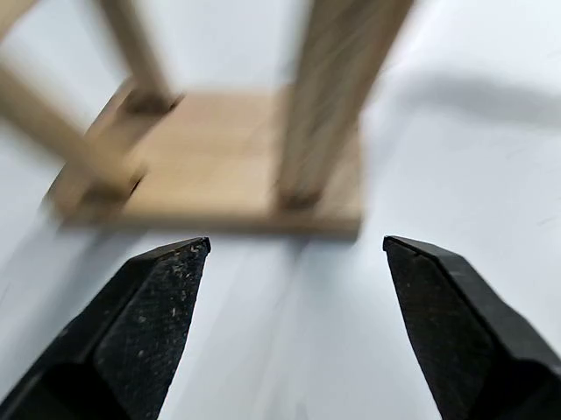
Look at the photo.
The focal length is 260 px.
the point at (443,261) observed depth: 2.7 inches
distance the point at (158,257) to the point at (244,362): 4.8 inches
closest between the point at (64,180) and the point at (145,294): the point at (145,294)
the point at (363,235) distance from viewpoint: 7.7 inches
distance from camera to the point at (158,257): 2.8 inches
